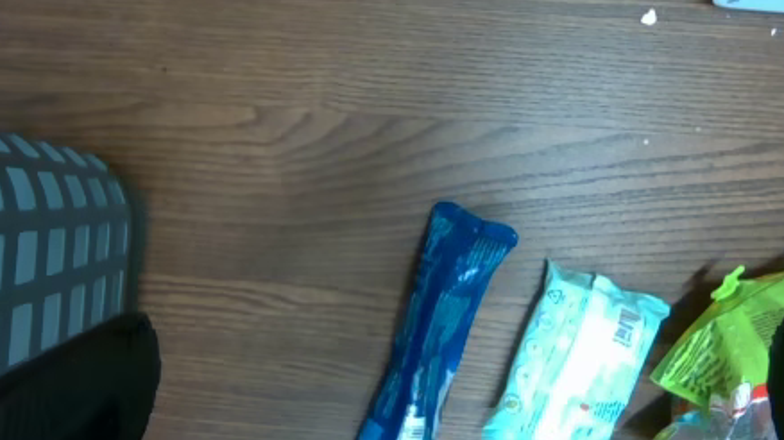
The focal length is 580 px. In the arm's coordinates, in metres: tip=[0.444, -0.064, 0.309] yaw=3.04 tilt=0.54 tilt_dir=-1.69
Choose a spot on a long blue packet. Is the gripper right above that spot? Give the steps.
Long blue packet: pixel (471, 244)
Where the gripper would land: (447, 230)
Gap right in the image ≈ 0.015 m
Gap up in the image ≈ -0.009 m
Image right, in the arm's axes = (cos(yaw), sin(yaw)) = (cos(3.04), sin(3.04)) = (-0.995, 0.101)
Image up, in the arm's axes = (-sin(yaw), cos(yaw)) = (-0.101, -0.995)
Move = gap right * image right + gap up * image up = 0.015 * (-0.995, 0.101) + (-0.009) * (-0.101, -0.995) = (-0.014, 0.010) m
Target = tip + move = (0.444, -0.064) + (-0.014, 0.010) = (0.430, -0.054) m
Length of the move = sqrt((-0.014)^2 + 0.010^2) = 0.017 m
Lined up (within 0.02 m)? 0.017 < 0.02, so yes
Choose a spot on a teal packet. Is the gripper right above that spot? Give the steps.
Teal packet: pixel (593, 326)
Where the gripper would land: (447, 230)
Gap right in the image ≈ 0.094 m
Gap up in the image ≈ -0.061 m
Image right, in the arm's axes = (cos(yaw), sin(yaw)) = (cos(3.04), sin(3.04)) = (-0.995, 0.101)
Image up, in the arm's axes = (-sin(yaw), cos(yaw)) = (-0.101, -0.995)
Move = gap right * image right + gap up * image up = 0.094 * (-0.995, 0.101) + (-0.061) * (-0.101, -0.995) = (-0.087, 0.070) m
Target = tip + move = (0.444, -0.064) + (-0.087, 0.070) = (0.357, 0.006) m
Length of the move = sqrt((-0.087)^2 + 0.070^2) = 0.112 m
Lined up (within 0.02 m)? 0.112 >= 0.02, so no
